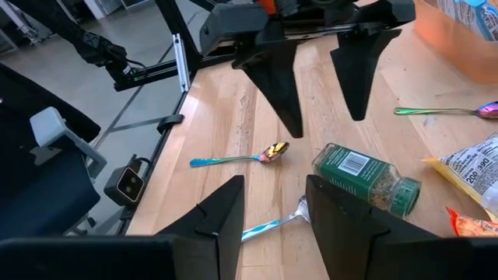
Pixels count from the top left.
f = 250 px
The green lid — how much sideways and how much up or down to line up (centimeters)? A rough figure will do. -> 14 right; 8 down
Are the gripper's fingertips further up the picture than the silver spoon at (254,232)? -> yes
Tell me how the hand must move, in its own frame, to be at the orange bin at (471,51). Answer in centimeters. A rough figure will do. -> 30 right; 5 up; 28 forward
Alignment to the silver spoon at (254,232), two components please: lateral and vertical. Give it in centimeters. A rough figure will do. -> 1 left; 14 down
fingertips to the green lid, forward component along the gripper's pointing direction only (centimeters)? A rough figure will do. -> 11
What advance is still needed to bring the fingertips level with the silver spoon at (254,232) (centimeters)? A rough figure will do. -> 14
